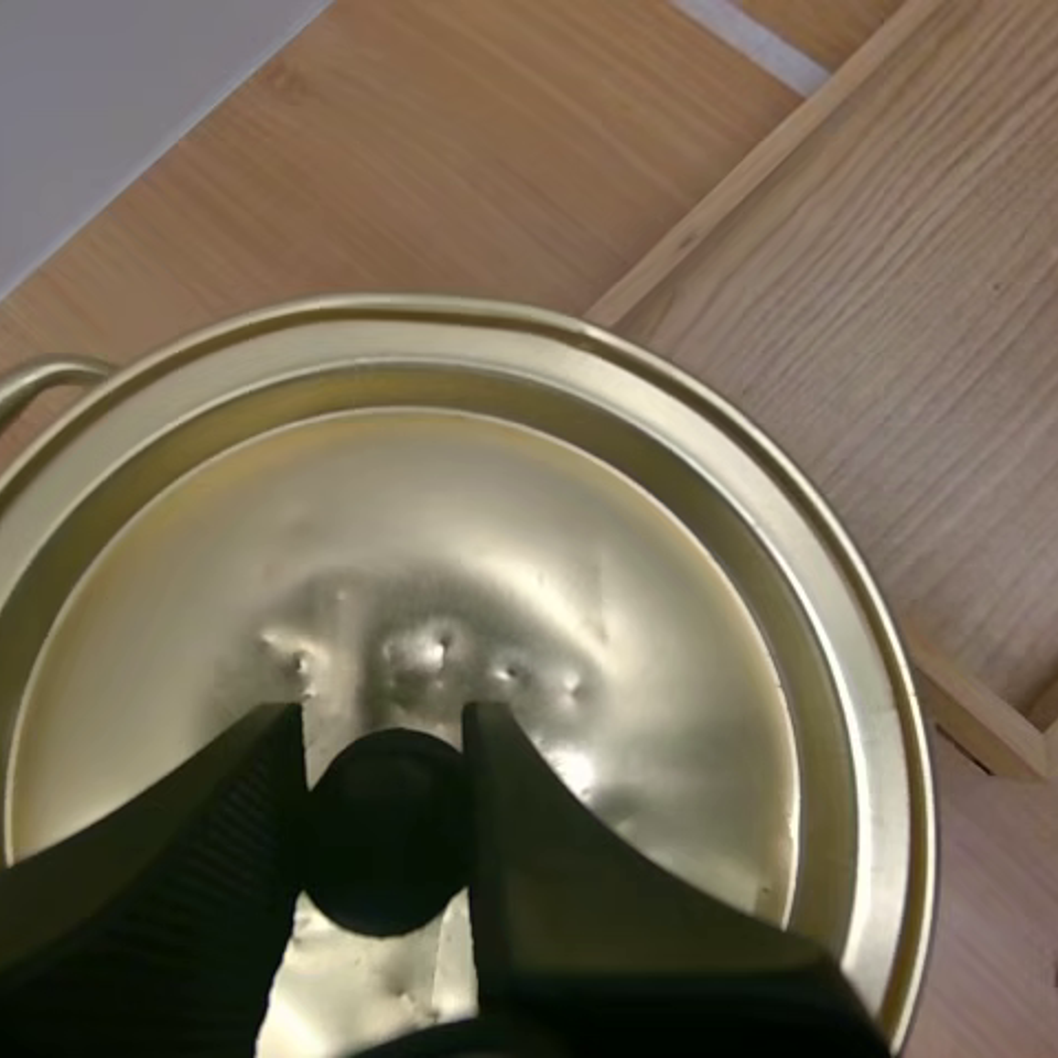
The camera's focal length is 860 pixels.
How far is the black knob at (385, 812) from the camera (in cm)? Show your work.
Actual size ≈ 2.8 cm
Edge pixels: (385, 730), (385, 937)
Size in the image = 937 − 730 = 207 px
Depth = focal length × actual size ÷ size in the image = 860 × 2.8 ÷ 207 = 11.6 cm
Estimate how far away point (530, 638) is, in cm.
14.7
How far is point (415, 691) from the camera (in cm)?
14.7
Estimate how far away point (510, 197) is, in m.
0.271
